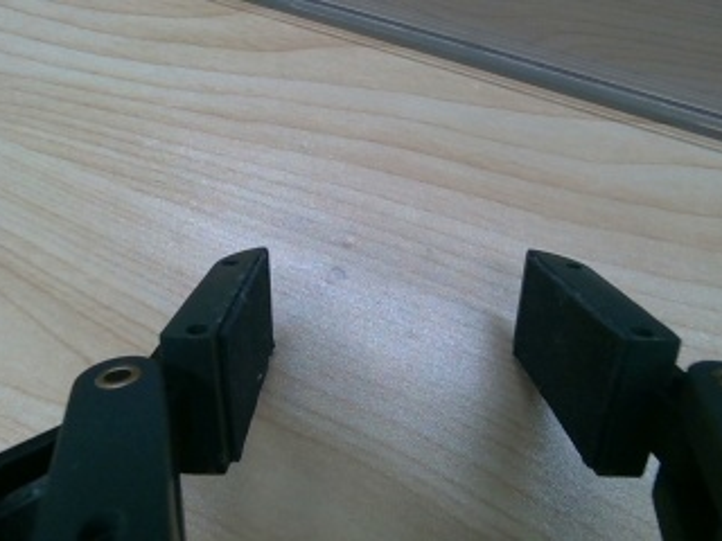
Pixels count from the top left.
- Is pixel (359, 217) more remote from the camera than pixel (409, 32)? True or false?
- false
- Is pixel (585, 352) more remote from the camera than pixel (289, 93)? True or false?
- false
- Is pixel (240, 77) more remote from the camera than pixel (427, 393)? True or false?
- true
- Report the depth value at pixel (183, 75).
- 152 mm or so.
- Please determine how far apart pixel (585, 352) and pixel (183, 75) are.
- 139 mm
